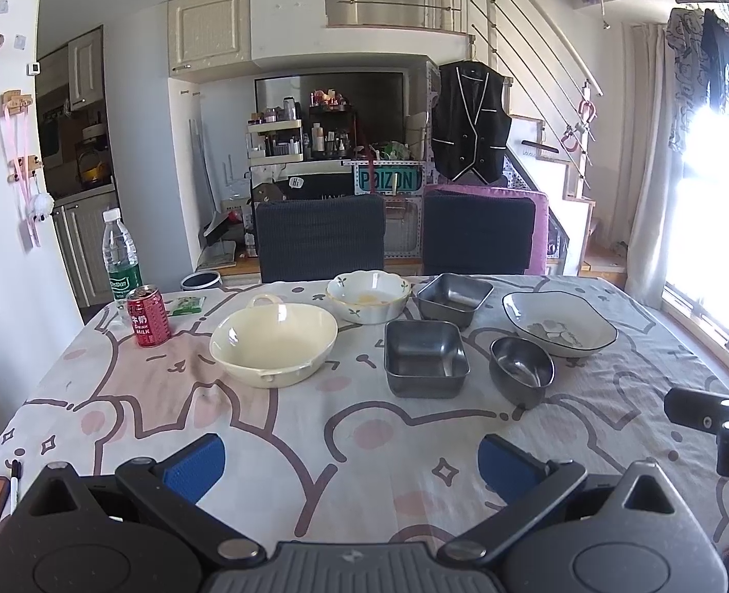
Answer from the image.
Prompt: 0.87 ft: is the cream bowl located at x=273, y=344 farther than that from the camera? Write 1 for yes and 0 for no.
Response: 1

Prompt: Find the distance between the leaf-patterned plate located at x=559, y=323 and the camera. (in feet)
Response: about 2.1 ft

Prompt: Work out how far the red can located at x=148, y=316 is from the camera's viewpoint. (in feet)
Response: about 1.9 ft

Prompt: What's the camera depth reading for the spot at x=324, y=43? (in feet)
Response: about 5.8 ft

